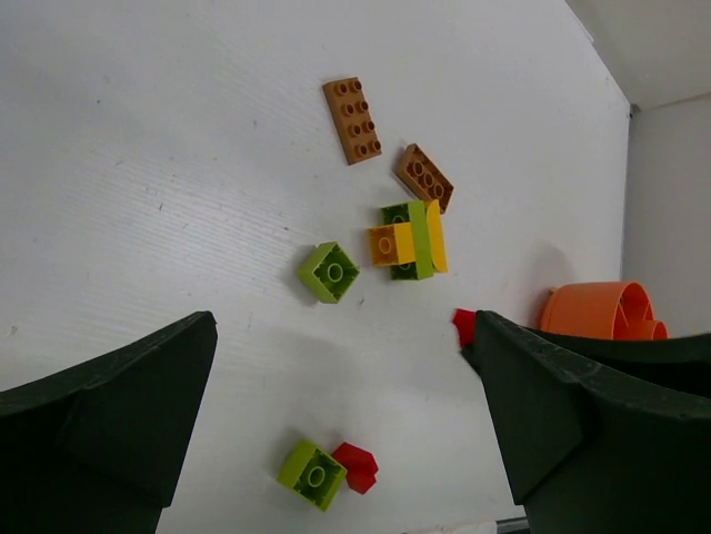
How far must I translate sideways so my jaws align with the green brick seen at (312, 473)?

Estimate: 2.6 centimeters left.

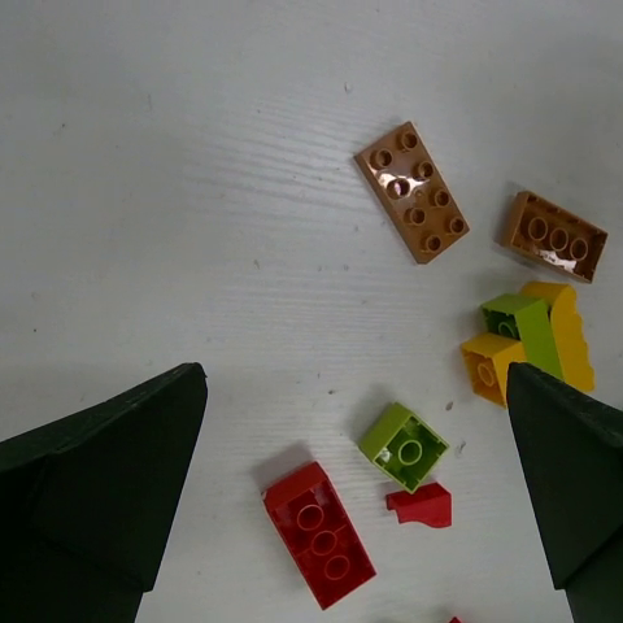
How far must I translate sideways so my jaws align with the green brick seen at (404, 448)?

Estimate: 2.2 centimeters right.

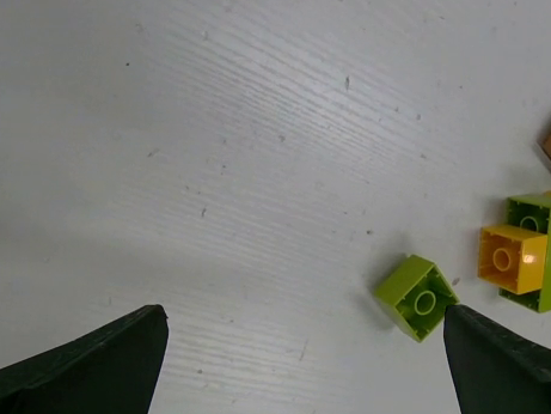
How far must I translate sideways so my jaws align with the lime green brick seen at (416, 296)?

Estimate: 5.5 centimeters right.

